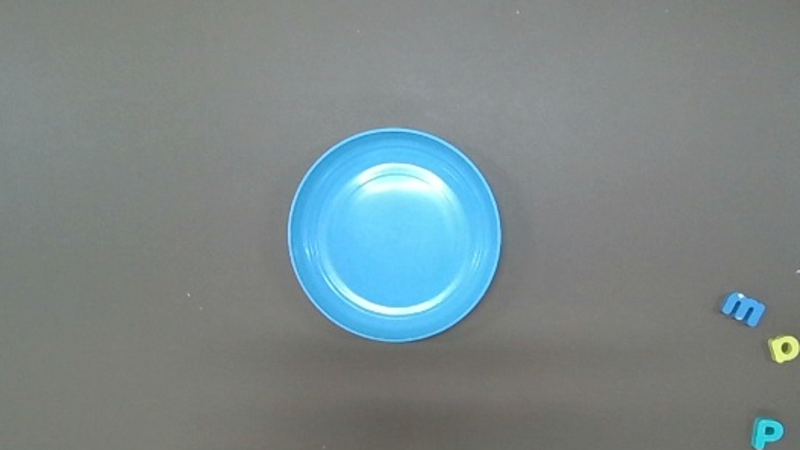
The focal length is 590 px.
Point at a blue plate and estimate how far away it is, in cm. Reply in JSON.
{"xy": [394, 223], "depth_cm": 56.0}
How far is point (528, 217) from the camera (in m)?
0.565
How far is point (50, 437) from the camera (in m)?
0.600
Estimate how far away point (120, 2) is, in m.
0.557
